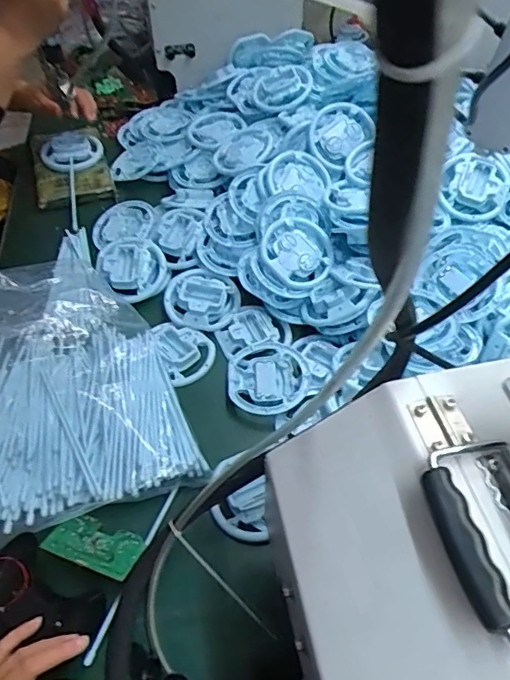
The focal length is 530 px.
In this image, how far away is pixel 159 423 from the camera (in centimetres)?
60.9

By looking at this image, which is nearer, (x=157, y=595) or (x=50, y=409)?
(x=157, y=595)

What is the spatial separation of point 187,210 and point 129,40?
0.612 metres

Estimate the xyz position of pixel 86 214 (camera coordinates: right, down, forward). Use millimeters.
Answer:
(-303, -227, 958)

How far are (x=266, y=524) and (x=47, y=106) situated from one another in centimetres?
83.3

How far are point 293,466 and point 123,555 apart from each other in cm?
26.6

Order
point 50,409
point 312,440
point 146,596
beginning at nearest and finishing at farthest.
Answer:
1. point 312,440
2. point 146,596
3. point 50,409

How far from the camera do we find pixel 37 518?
0.556 metres

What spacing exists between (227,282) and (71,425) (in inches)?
11.68

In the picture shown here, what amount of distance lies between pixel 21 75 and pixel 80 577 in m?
0.893

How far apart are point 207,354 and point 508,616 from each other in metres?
0.517

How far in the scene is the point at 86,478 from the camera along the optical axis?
582mm

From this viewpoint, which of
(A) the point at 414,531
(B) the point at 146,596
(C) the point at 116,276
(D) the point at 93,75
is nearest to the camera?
(A) the point at 414,531

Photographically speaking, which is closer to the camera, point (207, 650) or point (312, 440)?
point (312, 440)

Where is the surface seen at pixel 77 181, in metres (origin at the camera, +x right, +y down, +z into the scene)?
(-0.319, -0.286, 0.958)

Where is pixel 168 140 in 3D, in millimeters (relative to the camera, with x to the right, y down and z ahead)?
(-169, -389, 1037)

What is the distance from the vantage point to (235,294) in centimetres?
78.3

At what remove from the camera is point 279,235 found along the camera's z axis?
29.87 inches

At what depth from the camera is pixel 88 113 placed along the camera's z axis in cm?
93.1

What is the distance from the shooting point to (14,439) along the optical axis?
0.610m

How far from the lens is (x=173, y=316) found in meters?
0.750

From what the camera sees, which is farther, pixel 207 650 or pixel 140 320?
pixel 140 320

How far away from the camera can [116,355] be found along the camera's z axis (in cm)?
66.0
